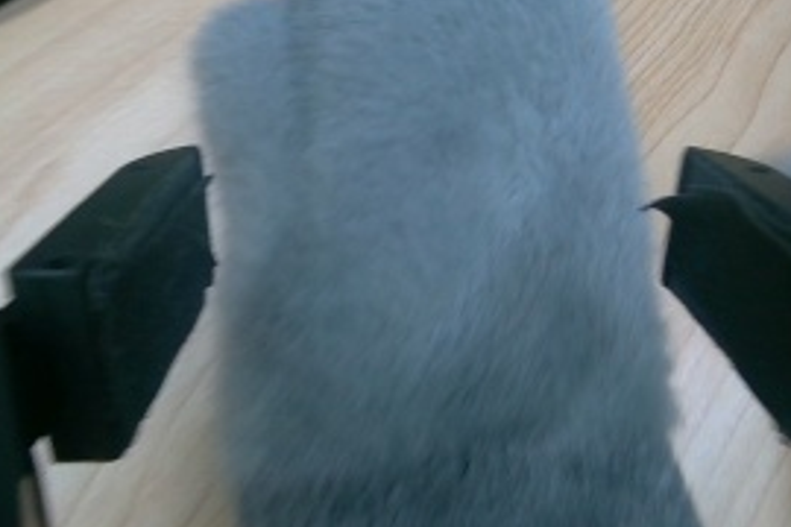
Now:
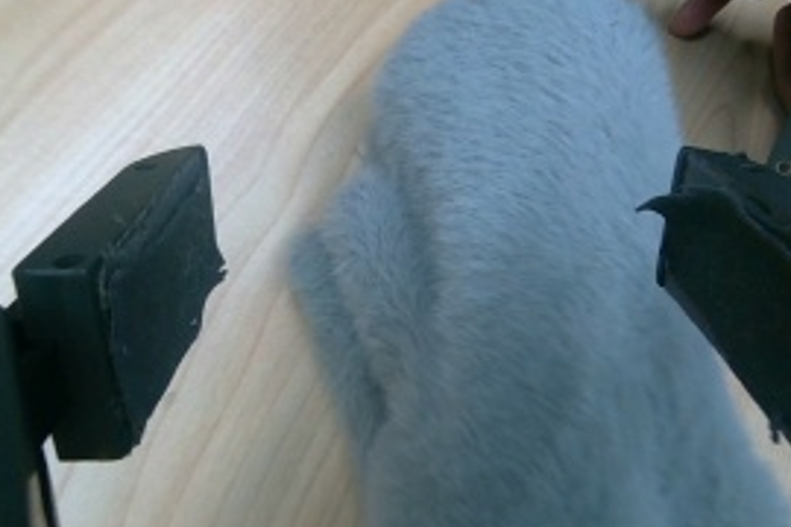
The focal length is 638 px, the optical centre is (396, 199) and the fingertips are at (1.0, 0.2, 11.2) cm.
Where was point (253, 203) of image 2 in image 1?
[710, 116]
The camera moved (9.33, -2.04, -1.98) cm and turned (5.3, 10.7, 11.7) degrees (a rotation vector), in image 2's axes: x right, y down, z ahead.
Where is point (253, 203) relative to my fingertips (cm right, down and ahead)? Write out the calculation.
Same point in image 1: (710, 116)
Lens distortion: small
Without the rotation = (710, 116) rotated by (-5.3, -10.7, -11.7) degrees = (556, 133)
Shift in x = 556 - 253 = 303 px
Pixels from centre = 556 - 396 = 160 px
Depth = (focal length * move right - pixels from centre * move ahead) / shift = (638 * 9.33 - 160 * (-1.98)) / 303 = (5952.54 - (-316.8)) / 303 = 6269.34 / 303 = 20.7 cm
Right of the camera = (x - centre x) * depth / focal length = (253 - 396) * 20.7 / 638 = -4.6 cm
Down from the camera = (y - centre y) * depth / focal length = (203 - 199) * 20.7 / 638 = 0.1 cm
From the fingertips = (right, down, depth) - fingertips = (-4.6, 0.1, 20.7) - (1.0, 0.2, 11.2) = (-5.6, -0.1, 9.5) cm
Is that point where the fingertips would close? no
